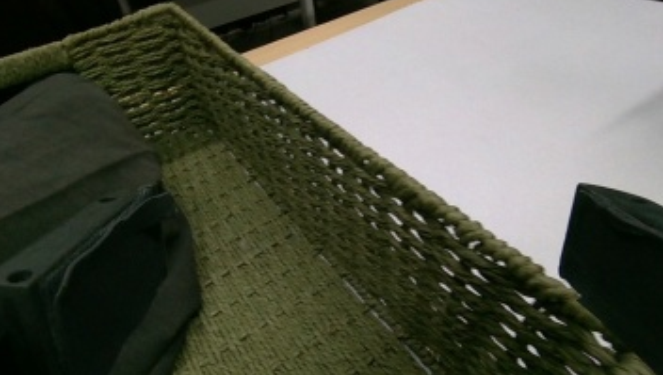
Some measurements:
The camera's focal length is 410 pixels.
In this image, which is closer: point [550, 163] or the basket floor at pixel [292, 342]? basket floor at pixel [292, 342]
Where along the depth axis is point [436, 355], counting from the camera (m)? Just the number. 0.211
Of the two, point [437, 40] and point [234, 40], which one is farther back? point [234, 40]
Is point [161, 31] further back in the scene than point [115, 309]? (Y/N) Y
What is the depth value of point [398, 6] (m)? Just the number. 0.648
